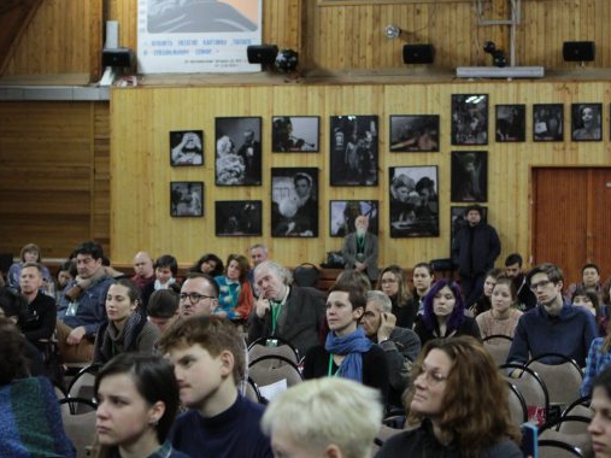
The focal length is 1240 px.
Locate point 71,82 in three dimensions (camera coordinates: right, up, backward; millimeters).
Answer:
(-3988, 2499, -21271)

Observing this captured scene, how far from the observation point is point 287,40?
2024 centimetres

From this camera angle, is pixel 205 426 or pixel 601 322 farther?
pixel 601 322

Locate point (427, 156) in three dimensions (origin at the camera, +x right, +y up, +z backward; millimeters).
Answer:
(1907, 1142, -19417)

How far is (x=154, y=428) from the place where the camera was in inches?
161

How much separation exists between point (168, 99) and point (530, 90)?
5.89m

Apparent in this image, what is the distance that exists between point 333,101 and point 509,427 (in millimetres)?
15549

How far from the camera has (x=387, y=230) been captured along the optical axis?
19.6 meters

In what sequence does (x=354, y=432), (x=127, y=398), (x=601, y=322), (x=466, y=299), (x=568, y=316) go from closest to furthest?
(x=354, y=432)
(x=127, y=398)
(x=568, y=316)
(x=601, y=322)
(x=466, y=299)

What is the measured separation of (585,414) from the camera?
21.2 ft

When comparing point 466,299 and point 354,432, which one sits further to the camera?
point 466,299

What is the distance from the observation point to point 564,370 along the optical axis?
793 centimetres

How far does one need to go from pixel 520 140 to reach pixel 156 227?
6.09 metres

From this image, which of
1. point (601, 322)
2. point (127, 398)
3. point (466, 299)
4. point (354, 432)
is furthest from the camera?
point (466, 299)

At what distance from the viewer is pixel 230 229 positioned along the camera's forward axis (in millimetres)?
20216

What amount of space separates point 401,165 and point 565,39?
3211 mm

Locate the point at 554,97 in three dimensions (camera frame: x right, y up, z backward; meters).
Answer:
(3.80, 2.01, -18.83)

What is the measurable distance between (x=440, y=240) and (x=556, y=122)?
2.54 metres

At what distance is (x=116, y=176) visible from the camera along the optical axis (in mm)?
20708

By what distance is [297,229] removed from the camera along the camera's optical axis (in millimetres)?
19913

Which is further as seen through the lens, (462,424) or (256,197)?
(256,197)

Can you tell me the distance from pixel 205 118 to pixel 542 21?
5.61 metres

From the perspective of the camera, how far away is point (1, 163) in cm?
2185
